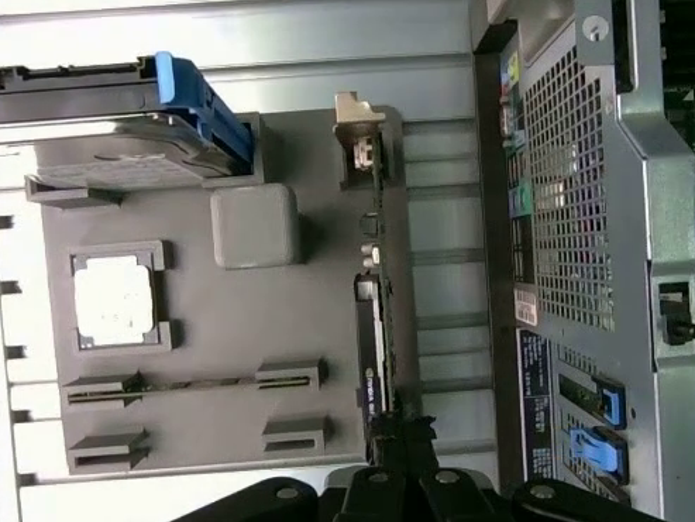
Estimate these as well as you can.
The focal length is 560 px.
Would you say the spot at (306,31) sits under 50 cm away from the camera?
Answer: yes
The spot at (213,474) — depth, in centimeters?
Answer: 34.1 cm
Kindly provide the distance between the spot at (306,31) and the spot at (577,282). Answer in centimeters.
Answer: 22.1 cm
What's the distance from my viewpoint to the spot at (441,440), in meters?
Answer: 0.337 m
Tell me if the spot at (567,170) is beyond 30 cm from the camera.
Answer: no
